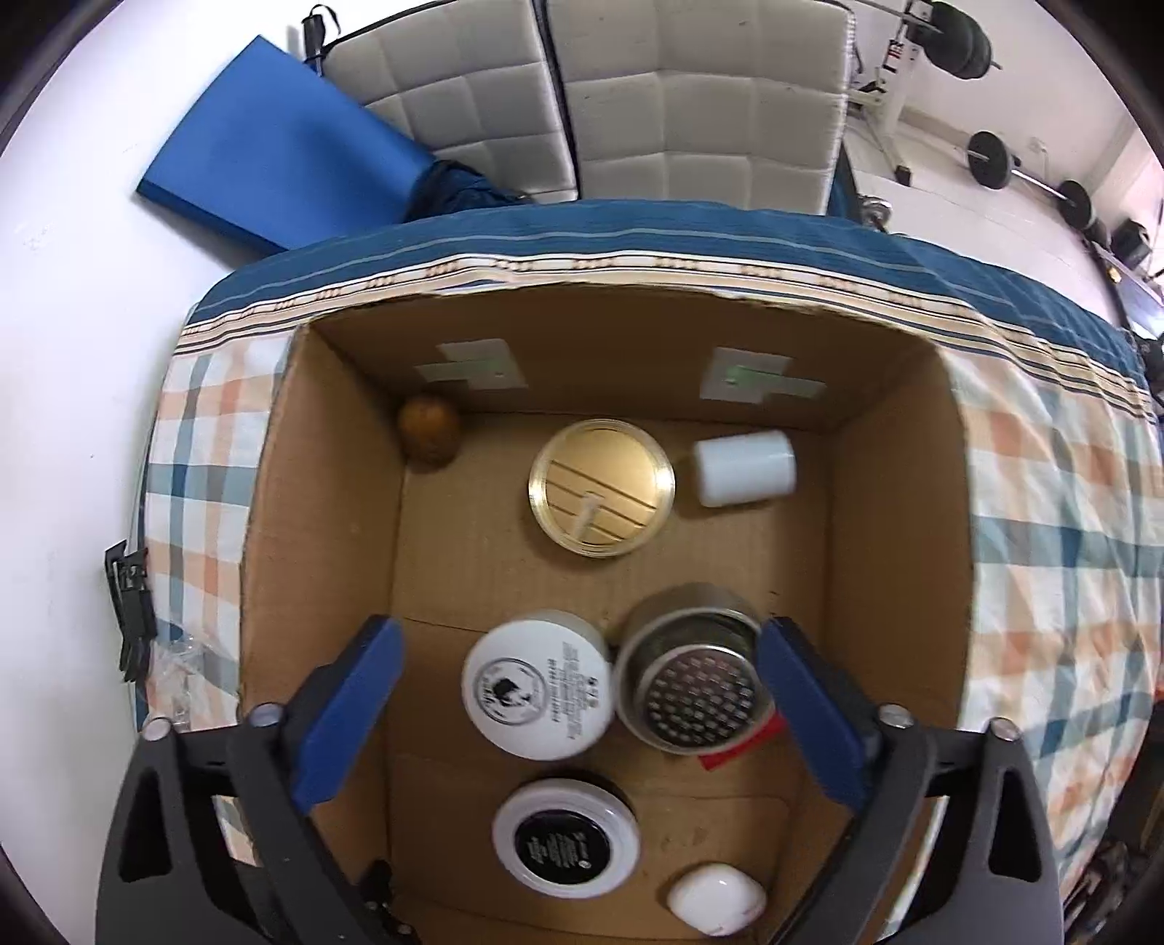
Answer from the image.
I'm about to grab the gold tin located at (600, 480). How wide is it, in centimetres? 6.7 centimetres
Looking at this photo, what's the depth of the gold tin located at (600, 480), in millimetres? 206 millimetres
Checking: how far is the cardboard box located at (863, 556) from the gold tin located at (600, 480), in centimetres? 13.2 centimetres
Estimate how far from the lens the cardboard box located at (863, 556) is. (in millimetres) 179 millimetres
